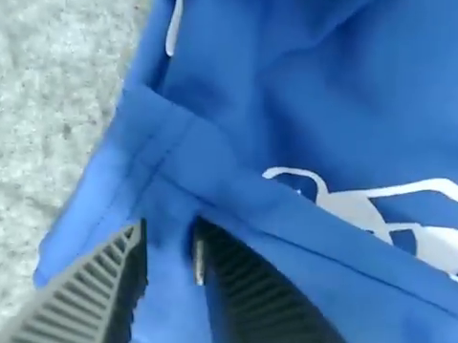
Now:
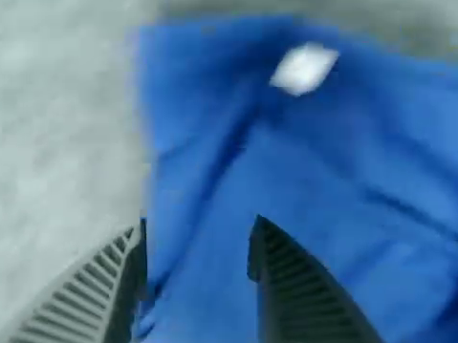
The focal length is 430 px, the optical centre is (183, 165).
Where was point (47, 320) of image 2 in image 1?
on the gripper
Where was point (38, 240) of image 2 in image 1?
hidden
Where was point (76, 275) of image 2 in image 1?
on the gripper
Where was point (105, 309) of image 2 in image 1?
on the gripper
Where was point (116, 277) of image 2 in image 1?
on the gripper
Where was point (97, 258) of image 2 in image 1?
on the gripper
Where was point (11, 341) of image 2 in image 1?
on the gripper
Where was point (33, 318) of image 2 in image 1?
on the gripper
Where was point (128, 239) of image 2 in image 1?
on the gripper
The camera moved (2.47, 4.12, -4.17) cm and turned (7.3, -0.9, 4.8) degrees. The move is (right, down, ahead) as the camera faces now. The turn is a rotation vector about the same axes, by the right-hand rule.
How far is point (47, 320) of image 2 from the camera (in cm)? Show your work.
Match in image 1: it moves with the camera, so can't triangulate
Estimated depth ≈ 9.0 cm
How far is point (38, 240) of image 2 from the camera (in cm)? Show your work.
Match in image 1: hidden, so can't triangulate
Estimated depth ≈ 20.4 cm
